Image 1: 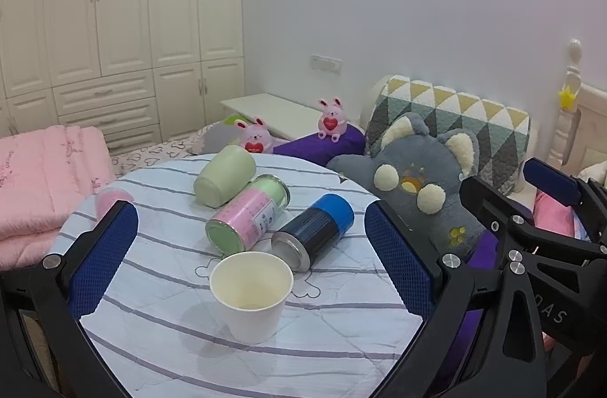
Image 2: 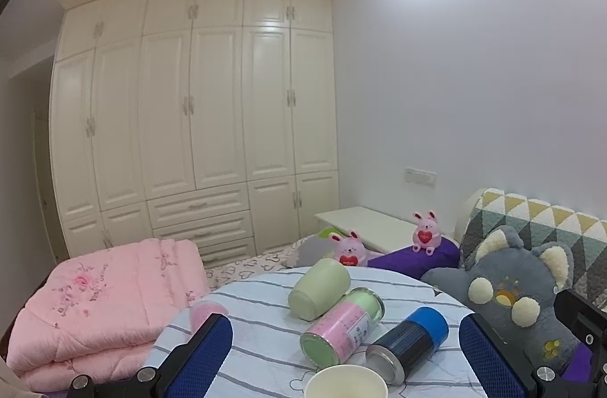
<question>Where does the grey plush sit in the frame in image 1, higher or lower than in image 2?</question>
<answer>Higher</answer>
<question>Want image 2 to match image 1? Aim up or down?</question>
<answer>Down</answer>
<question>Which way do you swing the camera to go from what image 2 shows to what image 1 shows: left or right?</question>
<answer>Right</answer>
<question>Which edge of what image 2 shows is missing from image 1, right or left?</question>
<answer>Left</answer>
